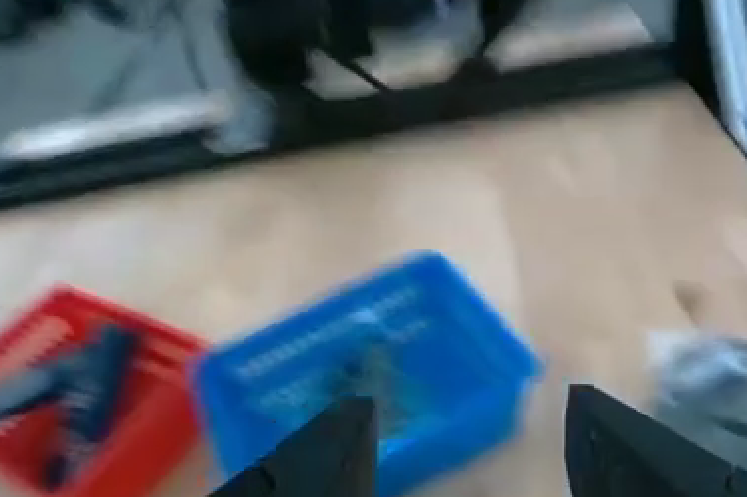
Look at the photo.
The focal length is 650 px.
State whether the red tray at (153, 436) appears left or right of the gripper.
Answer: left
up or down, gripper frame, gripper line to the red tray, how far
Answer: down 5.7 inches
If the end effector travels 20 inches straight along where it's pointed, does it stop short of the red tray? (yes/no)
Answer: no
